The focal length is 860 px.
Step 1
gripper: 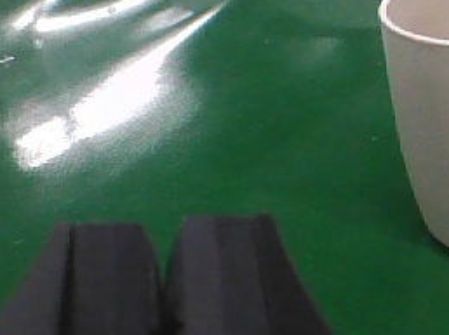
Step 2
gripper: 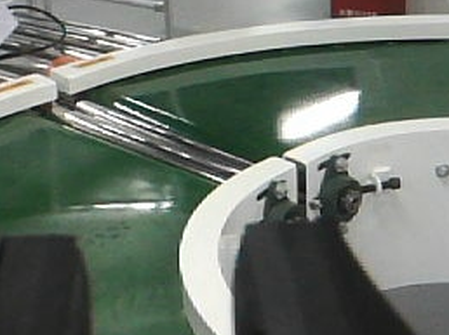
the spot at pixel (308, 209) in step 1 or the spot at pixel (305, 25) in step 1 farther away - the spot at pixel (305, 25) in step 1
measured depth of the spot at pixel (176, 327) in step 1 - 10 centimeters
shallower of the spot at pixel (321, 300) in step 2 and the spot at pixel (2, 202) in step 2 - the spot at pixel (321, 300) in step 2
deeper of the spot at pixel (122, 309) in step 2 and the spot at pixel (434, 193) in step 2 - the spot at pixel (434, 193) in step 2
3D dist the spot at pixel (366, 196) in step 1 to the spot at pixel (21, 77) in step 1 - 28 centimeters
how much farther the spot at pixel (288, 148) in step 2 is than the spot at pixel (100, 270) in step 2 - 27 centimeters
